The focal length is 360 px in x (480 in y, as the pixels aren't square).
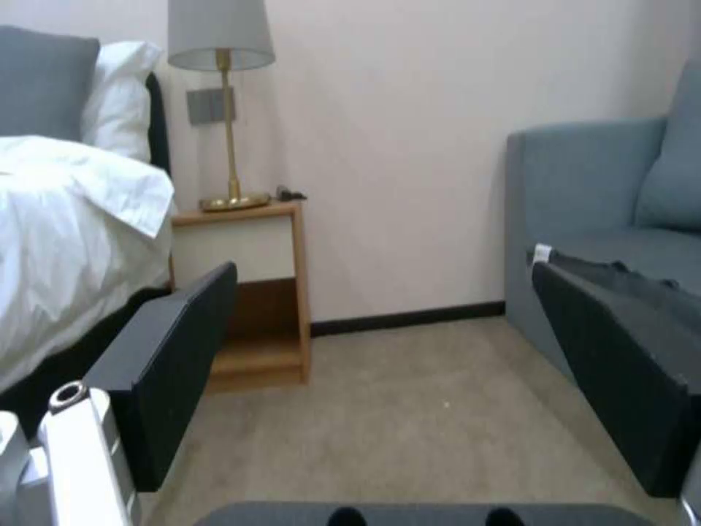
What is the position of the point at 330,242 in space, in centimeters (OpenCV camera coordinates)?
(-8.9, -7.1, 143.9)

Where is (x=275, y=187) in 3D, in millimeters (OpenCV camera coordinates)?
(-299, -231, 1391)

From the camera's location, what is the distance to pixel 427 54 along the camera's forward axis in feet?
4.426

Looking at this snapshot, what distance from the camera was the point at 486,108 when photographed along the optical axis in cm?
139.5

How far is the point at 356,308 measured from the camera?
4.880 feet

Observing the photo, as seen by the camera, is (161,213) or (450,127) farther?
(450,127)

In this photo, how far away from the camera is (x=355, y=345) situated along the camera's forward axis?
4.566 ft

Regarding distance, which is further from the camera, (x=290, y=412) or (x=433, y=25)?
(x=433, y=25)

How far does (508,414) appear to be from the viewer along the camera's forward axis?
38.01 inches

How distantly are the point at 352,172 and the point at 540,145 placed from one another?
2.265 ft

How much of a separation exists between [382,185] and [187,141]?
2.455ft

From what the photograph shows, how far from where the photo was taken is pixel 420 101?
54.15 inches

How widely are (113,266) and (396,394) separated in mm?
787

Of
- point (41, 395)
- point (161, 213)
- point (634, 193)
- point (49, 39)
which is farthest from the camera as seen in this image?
point (634, 193)

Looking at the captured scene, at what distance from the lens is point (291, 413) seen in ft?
3.415

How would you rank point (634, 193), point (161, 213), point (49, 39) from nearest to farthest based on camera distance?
point (161, 213)
point (49, 39)
point (634, 193)

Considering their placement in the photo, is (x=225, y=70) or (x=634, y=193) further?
(x=634, y=193)

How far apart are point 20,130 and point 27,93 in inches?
3.47

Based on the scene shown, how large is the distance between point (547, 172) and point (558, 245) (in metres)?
0.279

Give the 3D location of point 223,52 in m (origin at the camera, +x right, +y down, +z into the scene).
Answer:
(-0.389, -0.483, 1.069)

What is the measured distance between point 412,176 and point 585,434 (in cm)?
86.2

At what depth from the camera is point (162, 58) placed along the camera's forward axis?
1.281 meters

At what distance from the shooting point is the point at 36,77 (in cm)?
94.6
